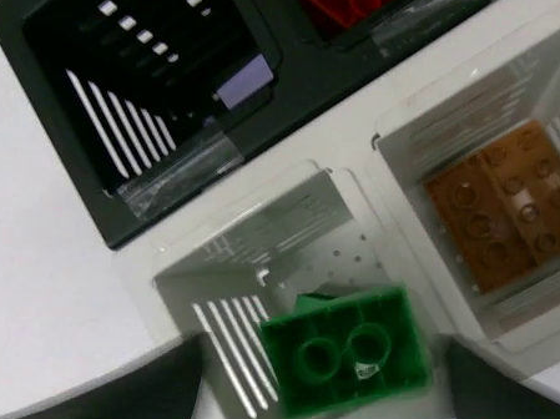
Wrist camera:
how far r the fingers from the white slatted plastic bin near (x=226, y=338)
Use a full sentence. Right now, the white slatted plastic bin near (x=226, y=338) is 67 mm from the gripper tips.
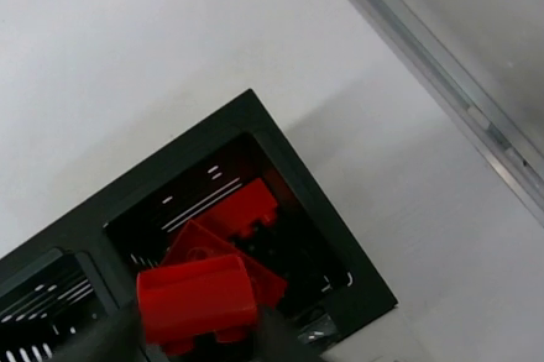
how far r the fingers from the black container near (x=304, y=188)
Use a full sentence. Right now, the black container near (x=304, y=188) is 78 mm from the gripper tips.
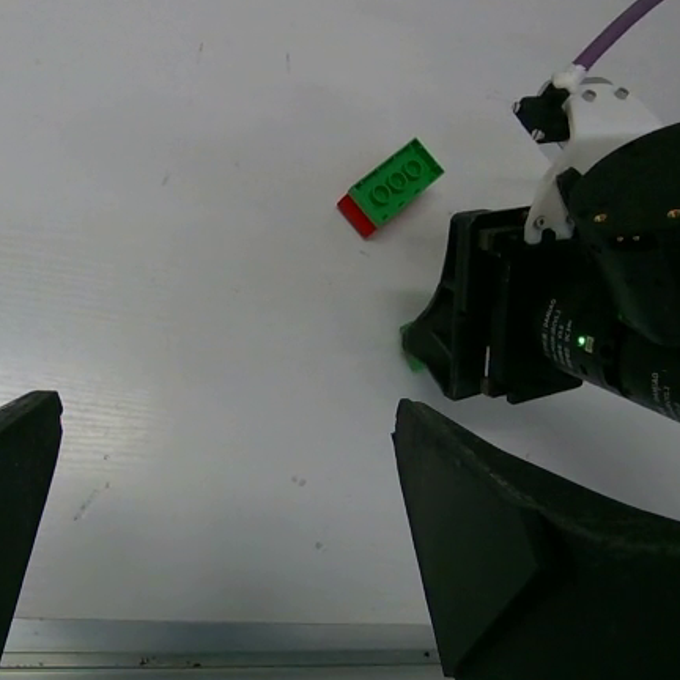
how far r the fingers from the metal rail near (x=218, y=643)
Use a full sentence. Right now, the metal rail near (x=218, y=643) is 260 mm from the gripper tips.
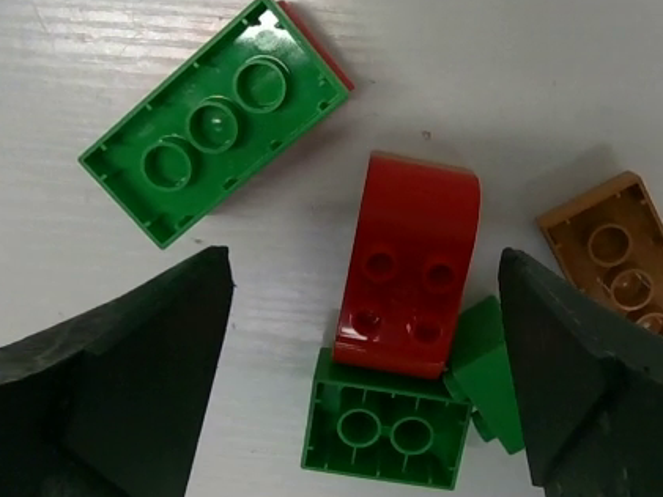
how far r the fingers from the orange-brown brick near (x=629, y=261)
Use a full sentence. Right now, the orange-brown brick near (x=629, y=261) is 86 mm from the gripper tips.
